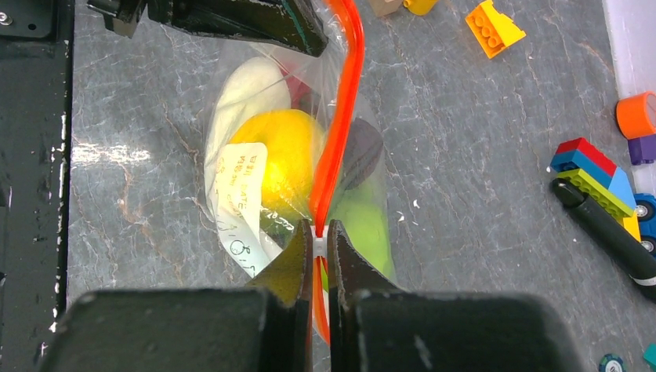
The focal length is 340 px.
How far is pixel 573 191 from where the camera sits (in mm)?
421

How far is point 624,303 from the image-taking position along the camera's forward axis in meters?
0.45

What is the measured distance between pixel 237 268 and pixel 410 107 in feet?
0.88

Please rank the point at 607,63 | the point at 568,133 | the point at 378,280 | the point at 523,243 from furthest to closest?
the point at 607,63 → the point at 568,133 → the point at 523,243 → the point at 378,280

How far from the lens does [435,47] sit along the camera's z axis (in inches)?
16.98

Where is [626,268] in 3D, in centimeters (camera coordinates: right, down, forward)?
(38.6, 10.7, 43.6)

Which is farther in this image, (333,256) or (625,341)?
(625,341)

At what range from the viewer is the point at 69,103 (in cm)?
31.8

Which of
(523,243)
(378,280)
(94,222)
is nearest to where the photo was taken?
(378,280)

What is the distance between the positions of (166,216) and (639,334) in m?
0.60

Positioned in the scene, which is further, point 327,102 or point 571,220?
point 571,220

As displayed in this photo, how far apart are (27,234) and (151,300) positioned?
1.183ft

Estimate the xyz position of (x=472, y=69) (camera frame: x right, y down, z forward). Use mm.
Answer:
(189, -152, 441)

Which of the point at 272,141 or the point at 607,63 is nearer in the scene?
the point at 272,141

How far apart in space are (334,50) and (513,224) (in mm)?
352

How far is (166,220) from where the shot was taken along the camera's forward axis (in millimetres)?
325

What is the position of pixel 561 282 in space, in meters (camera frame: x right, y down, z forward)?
(0.297, 0.122, 0.428)

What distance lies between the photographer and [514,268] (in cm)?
41.4

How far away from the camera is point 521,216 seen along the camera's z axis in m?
0.43

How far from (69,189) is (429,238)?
14.59 inches

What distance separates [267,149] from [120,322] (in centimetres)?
14.9

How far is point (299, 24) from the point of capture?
0.560ft

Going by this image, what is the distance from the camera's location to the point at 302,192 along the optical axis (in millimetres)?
167
